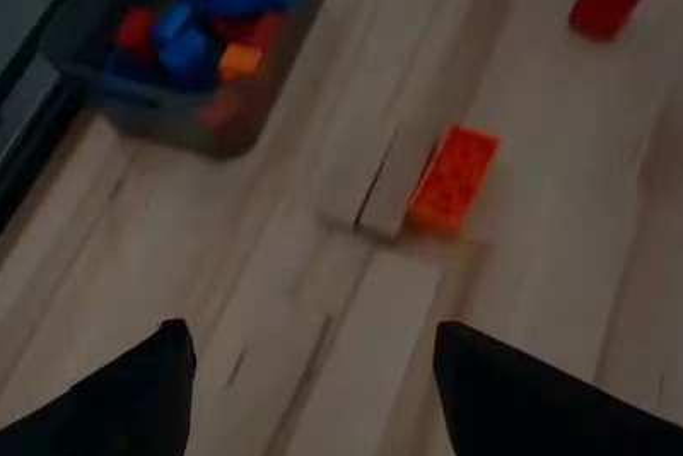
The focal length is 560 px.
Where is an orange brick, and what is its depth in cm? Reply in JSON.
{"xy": [453, 181], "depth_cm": 32.9}
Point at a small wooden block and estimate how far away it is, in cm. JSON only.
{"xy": [379, 200], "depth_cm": 34.7}
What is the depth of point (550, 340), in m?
0.30
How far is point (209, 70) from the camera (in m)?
0.39
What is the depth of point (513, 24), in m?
0.39
